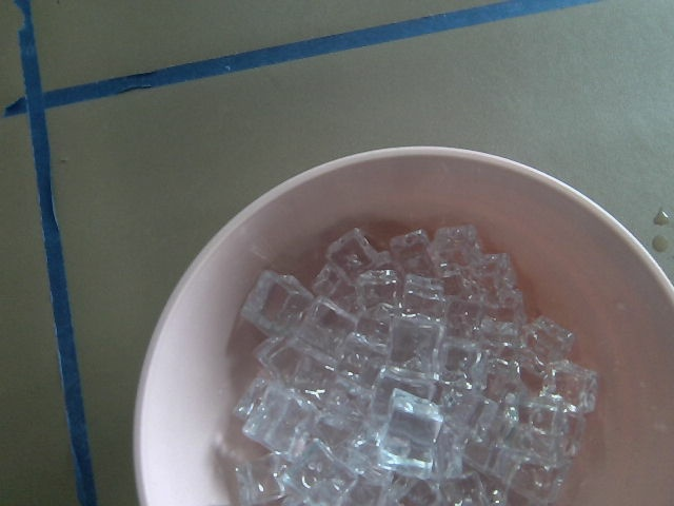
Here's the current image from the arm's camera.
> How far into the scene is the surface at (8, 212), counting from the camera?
~27.9 cm
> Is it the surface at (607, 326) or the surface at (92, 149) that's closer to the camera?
the surface at (607, 326)
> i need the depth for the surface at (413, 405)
~21.4 cm
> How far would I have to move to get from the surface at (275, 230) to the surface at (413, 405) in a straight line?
~9.7 cm
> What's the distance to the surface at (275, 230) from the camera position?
~19.7 cm
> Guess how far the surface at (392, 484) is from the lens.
~21.5 cm
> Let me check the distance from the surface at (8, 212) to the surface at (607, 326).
~31.7 cm
